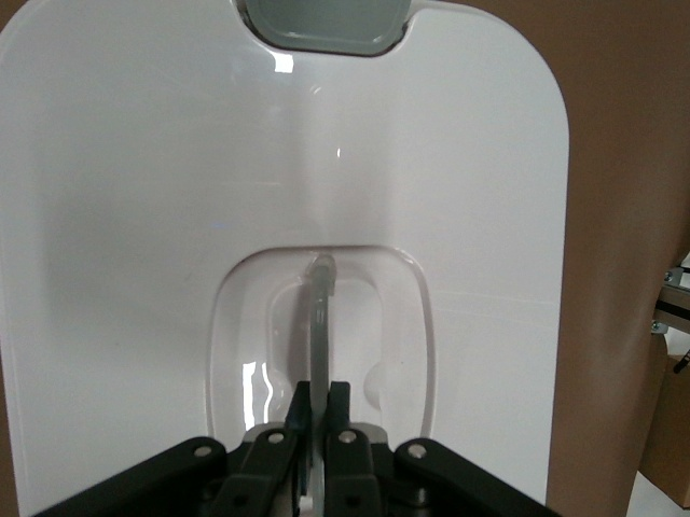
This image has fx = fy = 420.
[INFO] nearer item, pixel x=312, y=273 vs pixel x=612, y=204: Pixel x=312, y=273.
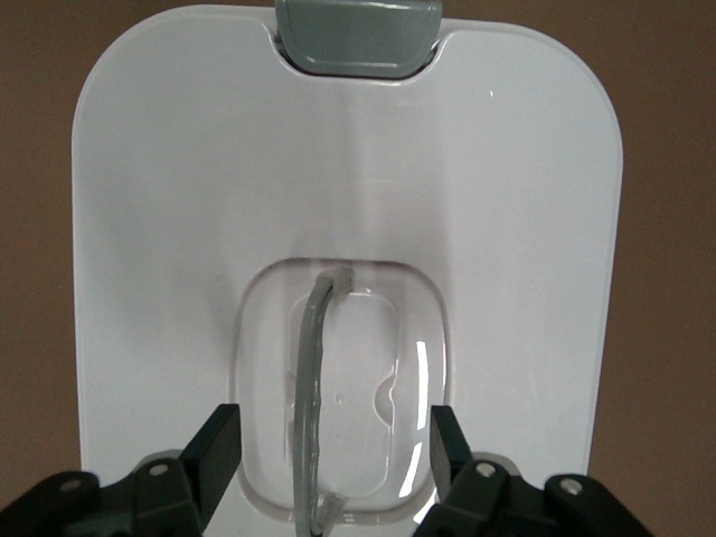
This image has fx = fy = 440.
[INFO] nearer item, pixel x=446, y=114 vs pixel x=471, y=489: Pixel x=471, y=489.
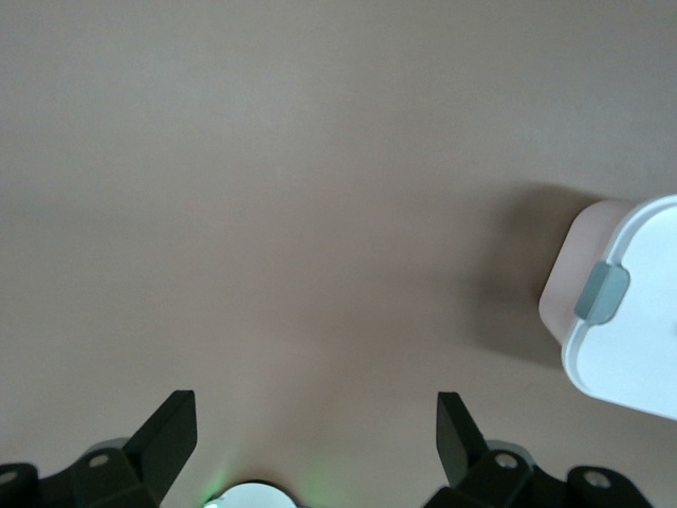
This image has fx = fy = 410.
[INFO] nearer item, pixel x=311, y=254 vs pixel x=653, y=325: Pixel x=653, y=325.
